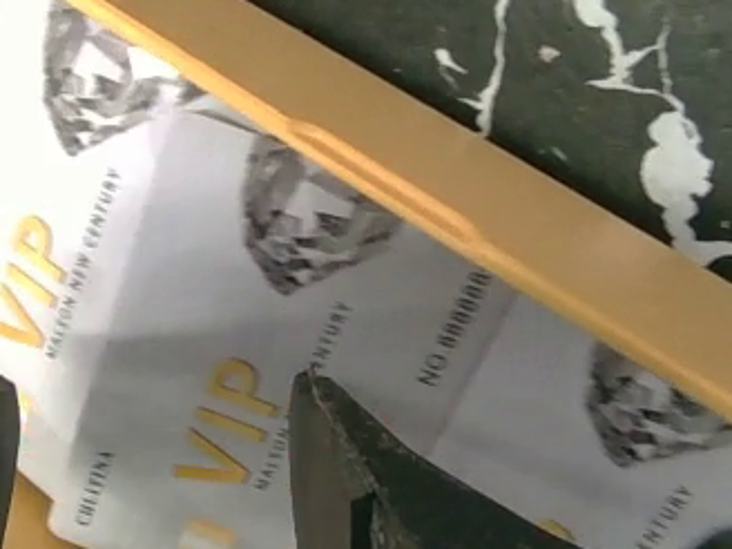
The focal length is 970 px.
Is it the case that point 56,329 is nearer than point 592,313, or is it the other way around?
point 592,313

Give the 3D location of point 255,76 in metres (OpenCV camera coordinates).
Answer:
(-0.014, -0.025, 0.121)

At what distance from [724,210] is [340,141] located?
56 mm

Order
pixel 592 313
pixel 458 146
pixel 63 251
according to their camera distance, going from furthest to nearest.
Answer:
pixel 63 251
pixel 458 146
pixel 592 313

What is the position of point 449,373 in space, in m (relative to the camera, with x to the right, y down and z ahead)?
(0.012, 0.015, 0.145)

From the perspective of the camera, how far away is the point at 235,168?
143mm

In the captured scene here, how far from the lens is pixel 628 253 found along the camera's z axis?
12.7 centimetres

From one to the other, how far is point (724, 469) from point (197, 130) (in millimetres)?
86

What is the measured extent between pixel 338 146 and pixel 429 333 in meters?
0.039

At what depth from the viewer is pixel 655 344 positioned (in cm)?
10.7

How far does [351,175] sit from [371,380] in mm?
44

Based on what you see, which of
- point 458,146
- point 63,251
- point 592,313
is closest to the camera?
point 592,313

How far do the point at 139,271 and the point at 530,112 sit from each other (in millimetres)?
63

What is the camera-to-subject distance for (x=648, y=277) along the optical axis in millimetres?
123

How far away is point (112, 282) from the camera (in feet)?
0.498

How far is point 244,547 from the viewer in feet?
0.536

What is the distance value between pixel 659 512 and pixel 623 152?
5.1cm

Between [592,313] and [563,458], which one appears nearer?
[592,313]

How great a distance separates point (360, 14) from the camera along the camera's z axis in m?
0.152

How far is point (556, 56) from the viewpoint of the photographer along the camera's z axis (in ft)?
0.467

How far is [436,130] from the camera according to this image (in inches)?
5.32

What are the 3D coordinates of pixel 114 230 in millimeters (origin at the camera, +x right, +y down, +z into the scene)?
(-40, -7, 150)

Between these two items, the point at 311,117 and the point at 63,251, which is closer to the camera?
the point at 311,117
